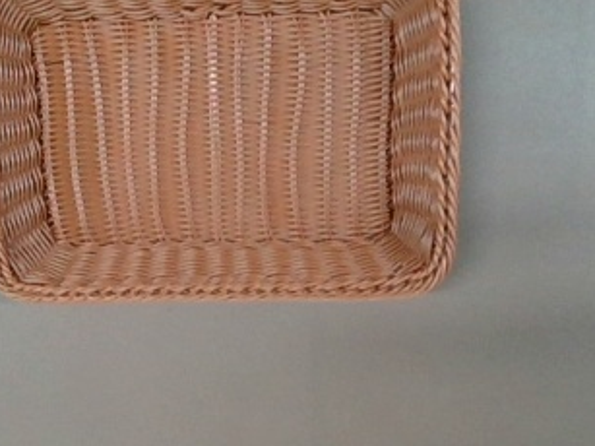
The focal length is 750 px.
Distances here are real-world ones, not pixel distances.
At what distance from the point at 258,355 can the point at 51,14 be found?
1.025ft

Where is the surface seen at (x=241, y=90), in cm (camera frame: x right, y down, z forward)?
(-4.5, -10.1, 59.3)

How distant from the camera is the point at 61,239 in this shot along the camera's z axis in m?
0.595

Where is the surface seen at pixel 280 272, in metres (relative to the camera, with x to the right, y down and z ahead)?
(-0.014, 0.038, 0.568)

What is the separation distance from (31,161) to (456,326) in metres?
0.365

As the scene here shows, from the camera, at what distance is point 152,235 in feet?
1.969

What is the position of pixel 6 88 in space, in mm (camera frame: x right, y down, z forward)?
(-217, -100, 555)

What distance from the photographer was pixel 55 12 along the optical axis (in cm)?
57.0

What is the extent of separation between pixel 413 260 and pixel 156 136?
220 millimetres

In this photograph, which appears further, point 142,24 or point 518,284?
point 518,284

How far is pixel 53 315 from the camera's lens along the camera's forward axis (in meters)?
0.604

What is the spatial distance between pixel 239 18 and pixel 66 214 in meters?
0.203

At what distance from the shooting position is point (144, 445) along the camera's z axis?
2.028ft

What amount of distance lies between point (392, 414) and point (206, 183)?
246 mm

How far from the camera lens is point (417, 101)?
0.567m

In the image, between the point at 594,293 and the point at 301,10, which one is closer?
the point at 301,10

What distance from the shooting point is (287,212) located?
0.605 m

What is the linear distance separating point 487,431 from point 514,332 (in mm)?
87

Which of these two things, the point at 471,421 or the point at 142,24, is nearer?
the point at 142,24

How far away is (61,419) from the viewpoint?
61.2 centimetres

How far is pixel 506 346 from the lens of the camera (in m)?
0.627
